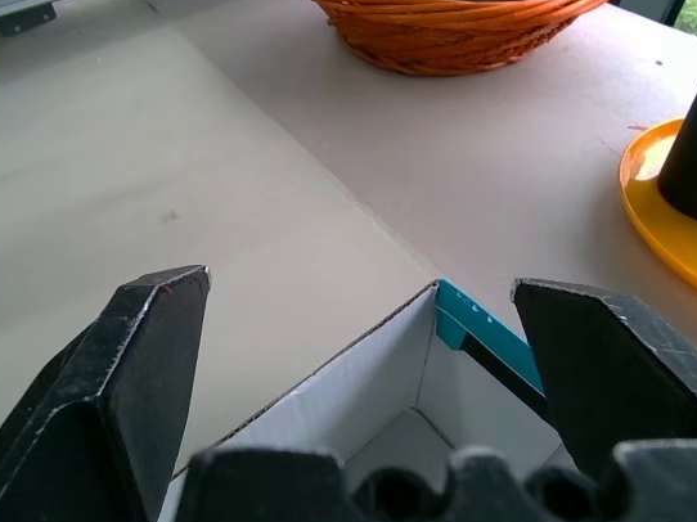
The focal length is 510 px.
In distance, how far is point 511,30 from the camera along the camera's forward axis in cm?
35.8

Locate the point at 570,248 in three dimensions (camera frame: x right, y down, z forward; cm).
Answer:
(12.1, -0.7, 28.2)

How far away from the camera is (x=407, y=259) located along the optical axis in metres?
0.279

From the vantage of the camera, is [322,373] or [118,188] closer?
[322,373]

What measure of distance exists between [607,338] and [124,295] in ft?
0.233

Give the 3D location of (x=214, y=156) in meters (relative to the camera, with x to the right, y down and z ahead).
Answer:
(-0.091, -0.071, 0.342)

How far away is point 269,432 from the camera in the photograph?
14.5cm

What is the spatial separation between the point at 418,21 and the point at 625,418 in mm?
327

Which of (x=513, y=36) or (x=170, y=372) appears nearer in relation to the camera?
(x=170, y=372)

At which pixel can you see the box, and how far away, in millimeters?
(434, 342), 182 millimeters

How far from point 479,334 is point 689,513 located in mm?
109

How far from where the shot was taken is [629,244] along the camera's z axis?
0.284 m

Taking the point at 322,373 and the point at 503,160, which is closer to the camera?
the point at 322,373

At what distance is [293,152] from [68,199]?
148mm

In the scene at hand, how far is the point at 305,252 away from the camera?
0.283 metres

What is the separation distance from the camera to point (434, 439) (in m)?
0.205

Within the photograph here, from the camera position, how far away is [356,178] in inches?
12.82

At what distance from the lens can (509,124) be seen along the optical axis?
357mm
